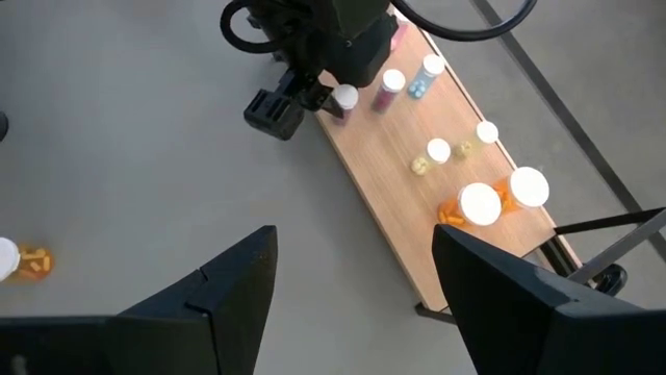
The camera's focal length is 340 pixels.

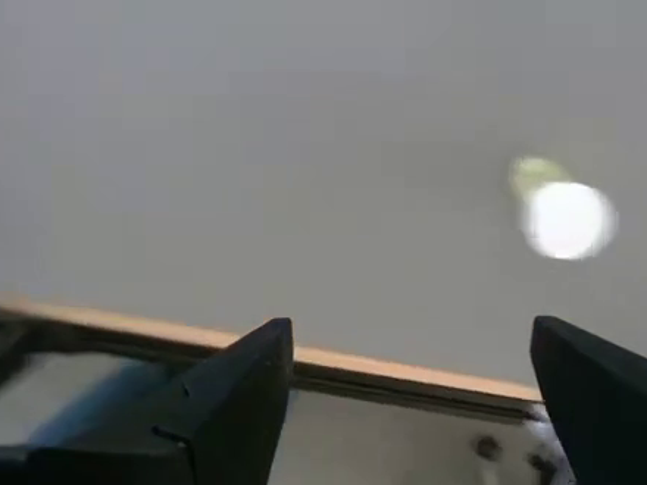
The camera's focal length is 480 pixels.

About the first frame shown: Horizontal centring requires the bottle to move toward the left.
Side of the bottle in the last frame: right.
